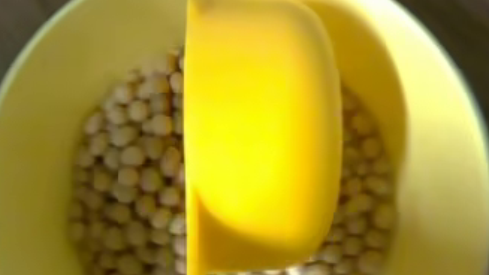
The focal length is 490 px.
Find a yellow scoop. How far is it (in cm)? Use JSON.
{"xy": [257, 120], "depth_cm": 9.0}
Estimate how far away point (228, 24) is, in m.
0.095
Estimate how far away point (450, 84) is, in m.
0.100
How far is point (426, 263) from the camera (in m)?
0.121
